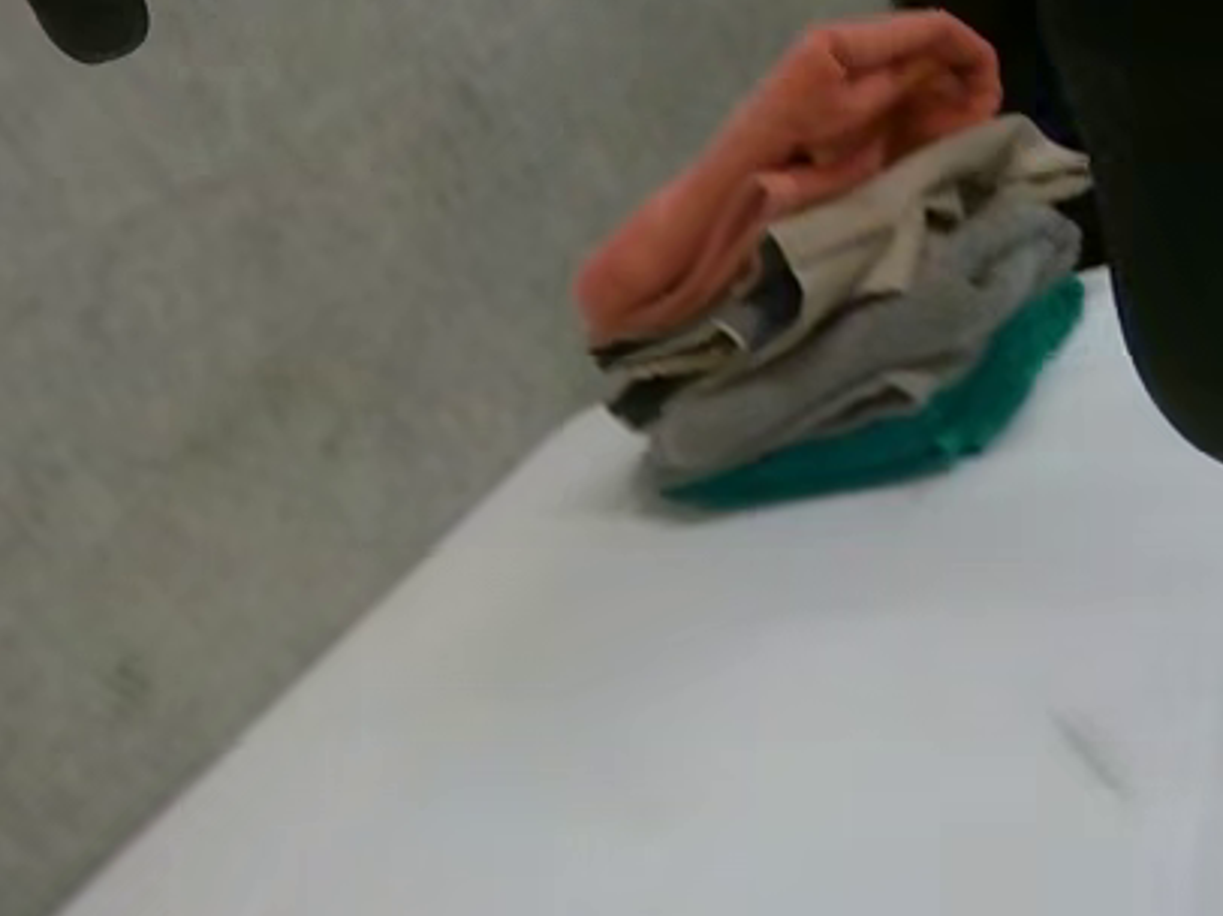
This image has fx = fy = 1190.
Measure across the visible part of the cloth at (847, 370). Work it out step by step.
Actual span ≈ 23.4 cm
Endpoints: (683, 474), (1073, 229)
Span in the image = sqrt((1073 - 683)^2 + (474 - 229)^2) = 461 px
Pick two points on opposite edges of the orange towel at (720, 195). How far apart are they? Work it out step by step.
Actual span ≈ 24.5 cm
Endpoints: (577, 293), (968, 27)
Span in the image = sqrt((968 - 577)^2 + (293 - 27)^2) = 473 px
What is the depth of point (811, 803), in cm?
40.6
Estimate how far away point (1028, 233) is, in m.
0.565
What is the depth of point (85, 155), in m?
0.722
